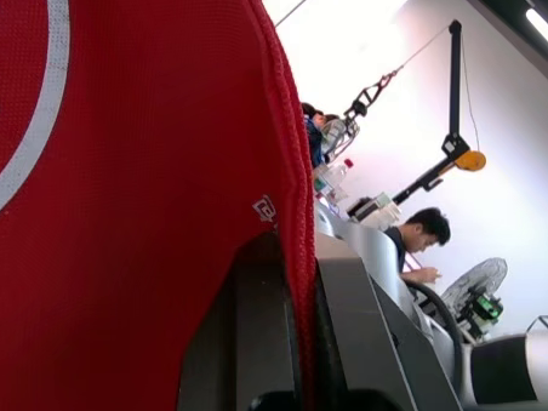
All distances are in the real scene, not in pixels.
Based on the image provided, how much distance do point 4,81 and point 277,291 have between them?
9.4 centimetres

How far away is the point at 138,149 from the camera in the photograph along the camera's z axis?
0.383ft

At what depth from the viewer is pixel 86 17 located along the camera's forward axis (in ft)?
0.406

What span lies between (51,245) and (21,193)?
0.61 inches

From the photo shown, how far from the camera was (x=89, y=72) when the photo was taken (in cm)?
12.1

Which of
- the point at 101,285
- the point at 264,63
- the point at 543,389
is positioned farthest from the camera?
the point at 543,389

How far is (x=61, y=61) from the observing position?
12.1 centimetres

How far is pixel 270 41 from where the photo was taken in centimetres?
8.5

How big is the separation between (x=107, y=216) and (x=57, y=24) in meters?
0.054

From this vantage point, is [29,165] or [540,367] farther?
[540,367]

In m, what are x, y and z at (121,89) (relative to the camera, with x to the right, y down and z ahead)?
(-0.039, -0.030, 0.119)

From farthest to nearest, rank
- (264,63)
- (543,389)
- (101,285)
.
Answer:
(543,389) > (101,285) > (264,63)

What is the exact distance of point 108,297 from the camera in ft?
0.366

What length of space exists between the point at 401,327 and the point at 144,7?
9.6cm

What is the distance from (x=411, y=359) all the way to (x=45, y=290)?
85 millimetres

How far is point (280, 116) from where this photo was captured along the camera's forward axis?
79 mm

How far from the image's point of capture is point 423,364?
2.65 inches

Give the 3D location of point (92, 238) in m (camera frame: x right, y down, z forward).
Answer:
(-0.044, 0.008, 0.114)

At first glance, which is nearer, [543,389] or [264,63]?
[264,63]

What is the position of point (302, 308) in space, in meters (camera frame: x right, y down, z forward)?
(0.004, 0.016, 0.073)

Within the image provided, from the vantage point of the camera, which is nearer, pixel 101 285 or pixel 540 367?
pixel 101 285

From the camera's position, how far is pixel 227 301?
0.071 m
